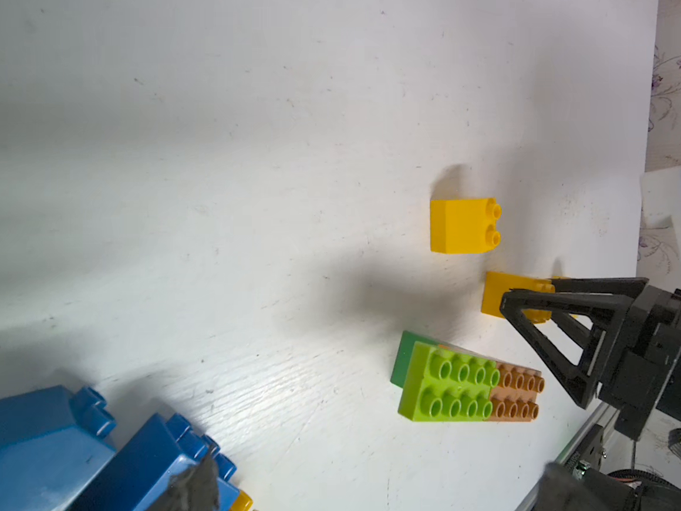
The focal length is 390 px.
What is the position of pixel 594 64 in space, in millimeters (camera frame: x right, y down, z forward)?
(263, -184, 387)

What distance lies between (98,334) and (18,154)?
0.06 metres

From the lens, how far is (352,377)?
0.22 meters

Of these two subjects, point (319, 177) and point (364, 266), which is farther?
point (364, 266)

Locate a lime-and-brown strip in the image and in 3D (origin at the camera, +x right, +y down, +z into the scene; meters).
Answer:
(467, 388), at (0.064, 0.063, 0.193)

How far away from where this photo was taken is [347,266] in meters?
0.21

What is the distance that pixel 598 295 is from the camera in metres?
0.25

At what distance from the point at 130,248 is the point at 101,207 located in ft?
0.05

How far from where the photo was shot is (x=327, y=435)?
21.7 cm

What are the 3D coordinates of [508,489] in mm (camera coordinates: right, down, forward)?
(165, 215, 369)

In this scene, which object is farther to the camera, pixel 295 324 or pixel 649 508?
pixel 649 508

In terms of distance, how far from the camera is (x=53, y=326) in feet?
0.45

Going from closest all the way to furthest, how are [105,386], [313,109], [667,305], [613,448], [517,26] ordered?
[105,386]
[313,109]
[667,305]
[517,26]
[613,448]

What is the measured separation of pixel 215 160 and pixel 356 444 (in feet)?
0.55

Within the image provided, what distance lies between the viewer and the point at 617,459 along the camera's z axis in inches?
24.19

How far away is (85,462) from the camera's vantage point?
12.0 centimetres

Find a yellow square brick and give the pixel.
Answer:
[499, 286]

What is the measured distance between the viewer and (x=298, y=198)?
0.19 meters

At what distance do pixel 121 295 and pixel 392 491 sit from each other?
206 millimetres
